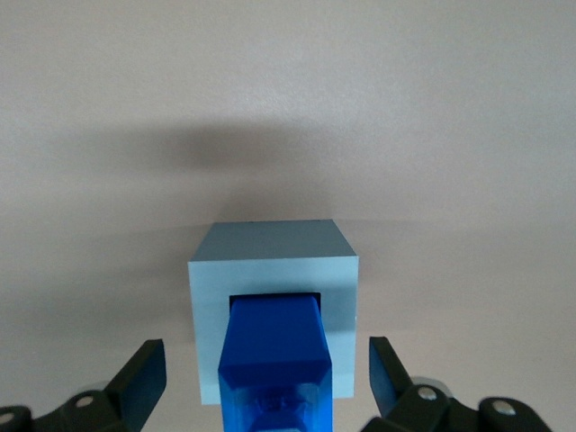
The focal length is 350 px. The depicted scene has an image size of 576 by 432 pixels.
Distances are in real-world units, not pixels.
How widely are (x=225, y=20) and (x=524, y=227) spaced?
0.27 meters

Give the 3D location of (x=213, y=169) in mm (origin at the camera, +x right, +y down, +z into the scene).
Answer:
(-57, -34, 251)

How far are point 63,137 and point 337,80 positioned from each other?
19.6cm

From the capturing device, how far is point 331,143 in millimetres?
252

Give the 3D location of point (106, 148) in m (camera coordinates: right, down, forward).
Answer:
(-0.131, -0.048, 0.243)

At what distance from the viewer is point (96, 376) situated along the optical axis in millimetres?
281

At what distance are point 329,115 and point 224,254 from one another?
12.5 centimetres

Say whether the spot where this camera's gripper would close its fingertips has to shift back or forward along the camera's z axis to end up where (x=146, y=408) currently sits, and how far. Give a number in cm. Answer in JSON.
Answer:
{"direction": "back", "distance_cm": 3.3}

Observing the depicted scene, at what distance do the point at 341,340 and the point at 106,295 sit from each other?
185mm

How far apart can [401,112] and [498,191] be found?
0.327 ft

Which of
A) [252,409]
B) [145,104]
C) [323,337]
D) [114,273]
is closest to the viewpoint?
[252,409]

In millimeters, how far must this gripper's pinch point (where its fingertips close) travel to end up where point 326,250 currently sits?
63

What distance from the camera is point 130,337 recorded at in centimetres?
27.5

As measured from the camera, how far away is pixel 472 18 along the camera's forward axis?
23.9 centimetres

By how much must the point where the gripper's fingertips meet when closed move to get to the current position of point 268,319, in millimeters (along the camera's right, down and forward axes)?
(-2, -3, 15)

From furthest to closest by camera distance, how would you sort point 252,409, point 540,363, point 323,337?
point 540,363 > point 323,337 > point 252,409

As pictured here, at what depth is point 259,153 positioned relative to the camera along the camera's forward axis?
0.821 feet

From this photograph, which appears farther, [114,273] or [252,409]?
[114,273]

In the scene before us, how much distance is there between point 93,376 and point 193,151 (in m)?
0.20

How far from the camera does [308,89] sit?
9.55 inches

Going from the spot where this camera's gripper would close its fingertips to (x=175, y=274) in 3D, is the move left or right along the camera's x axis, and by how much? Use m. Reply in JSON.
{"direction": "left", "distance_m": 0.080}

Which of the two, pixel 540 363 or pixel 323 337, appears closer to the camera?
pixel 323 337

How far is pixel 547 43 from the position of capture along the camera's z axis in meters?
0.25

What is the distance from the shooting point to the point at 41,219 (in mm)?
251

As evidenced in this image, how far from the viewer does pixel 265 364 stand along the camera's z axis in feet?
0.45

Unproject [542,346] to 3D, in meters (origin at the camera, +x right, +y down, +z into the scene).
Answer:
(0.219, 0.114, 0.300)

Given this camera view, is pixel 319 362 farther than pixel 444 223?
No
